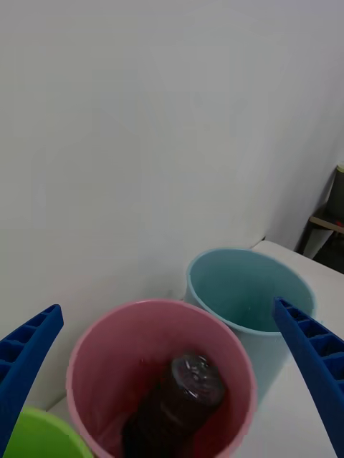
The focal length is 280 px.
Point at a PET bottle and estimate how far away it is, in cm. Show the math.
Pixel: (178, 401)
Edge pixels: (147, 394), (197, 431)
Size in the image = √((197 − 147)² + (431 − 394)²) = 62 px
True size ≈ 6.7 cm
Depth = focal length × true size / size in the image = 280 × 6.7 / 62 = 30.3 cm
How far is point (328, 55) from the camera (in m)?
0.688
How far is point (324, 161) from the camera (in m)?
1.116
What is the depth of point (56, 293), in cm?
35.9
